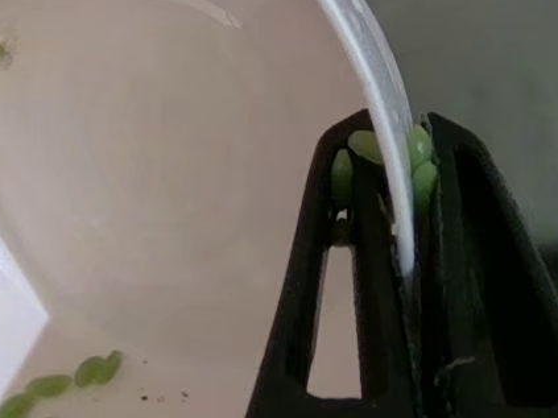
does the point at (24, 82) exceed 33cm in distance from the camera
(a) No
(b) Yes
(a) No
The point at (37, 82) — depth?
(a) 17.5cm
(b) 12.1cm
(a) 17.5cm
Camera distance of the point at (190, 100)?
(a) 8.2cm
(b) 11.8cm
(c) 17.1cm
(c) 17.1cm
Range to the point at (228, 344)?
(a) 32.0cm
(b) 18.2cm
(b) 18.2cm
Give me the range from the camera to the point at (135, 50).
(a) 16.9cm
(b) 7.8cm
(a) 16.9cm
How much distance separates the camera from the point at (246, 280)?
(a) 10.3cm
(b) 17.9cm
(b) 17.9cm
